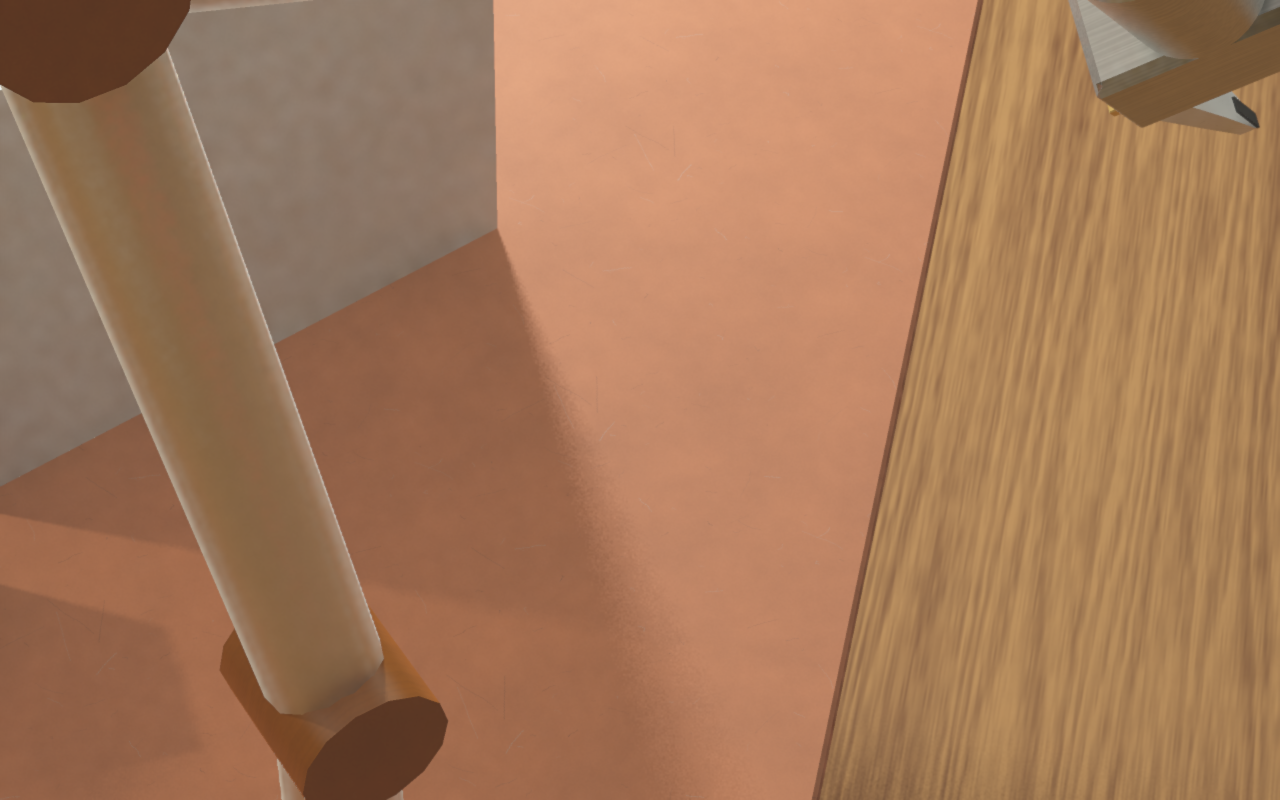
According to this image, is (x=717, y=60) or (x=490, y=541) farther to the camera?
(x=717, y=60)

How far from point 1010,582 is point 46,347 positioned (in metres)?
1.10

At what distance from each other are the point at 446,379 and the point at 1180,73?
18.18 inches

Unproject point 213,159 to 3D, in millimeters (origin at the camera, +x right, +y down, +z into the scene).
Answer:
(-188, -106, 1243)

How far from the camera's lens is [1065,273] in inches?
95.18

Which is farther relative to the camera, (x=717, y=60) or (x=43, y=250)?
(x=717, y=60)

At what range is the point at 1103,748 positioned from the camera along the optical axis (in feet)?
6.84

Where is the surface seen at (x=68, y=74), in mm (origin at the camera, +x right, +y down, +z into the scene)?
(-140, -80, 692)

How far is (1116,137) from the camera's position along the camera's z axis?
2.54m

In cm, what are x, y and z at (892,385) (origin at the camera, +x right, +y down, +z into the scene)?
(12.0, -0.7, 134.0)

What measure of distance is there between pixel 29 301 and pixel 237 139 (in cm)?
11.5

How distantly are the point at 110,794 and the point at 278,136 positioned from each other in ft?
0.99

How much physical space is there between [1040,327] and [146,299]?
1.67 metres

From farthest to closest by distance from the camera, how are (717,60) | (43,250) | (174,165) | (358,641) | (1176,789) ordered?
(1176,789)
(717,60)
(43,250)
(358,641)
(174,165)

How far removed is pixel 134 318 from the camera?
0.79 meters

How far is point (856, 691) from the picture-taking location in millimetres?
2113

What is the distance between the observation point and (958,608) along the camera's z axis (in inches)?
85.39

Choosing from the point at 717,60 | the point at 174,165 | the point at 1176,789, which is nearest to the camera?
the point at 174,165

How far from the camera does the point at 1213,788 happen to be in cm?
206.2

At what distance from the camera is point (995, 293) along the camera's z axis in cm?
239.9

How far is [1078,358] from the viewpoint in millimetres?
2350

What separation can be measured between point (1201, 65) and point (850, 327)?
0.40 meters

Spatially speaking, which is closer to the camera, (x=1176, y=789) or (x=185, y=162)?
(x=185, y=162)
